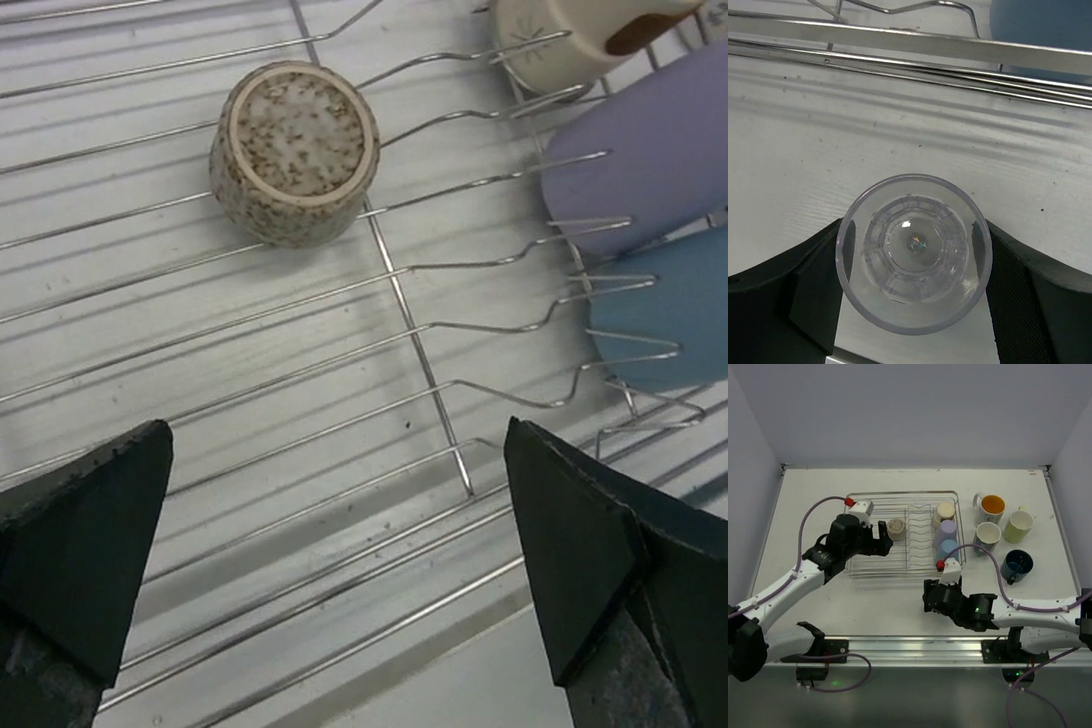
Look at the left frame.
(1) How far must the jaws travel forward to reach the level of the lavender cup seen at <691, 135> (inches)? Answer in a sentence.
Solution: The remaining forward travel before the fingers are even with the lavender cup seen at <691, 135> is 5.8 in.
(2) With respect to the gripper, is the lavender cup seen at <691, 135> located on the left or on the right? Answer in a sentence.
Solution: To bring the tool in line with the lavender cup seen at <691, 135>, nudge it right.
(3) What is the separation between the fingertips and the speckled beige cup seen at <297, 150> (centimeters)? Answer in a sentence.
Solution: The gap between the jaw tips and the speckled beige cup seen at <297, 150> is about 14.3 cm.
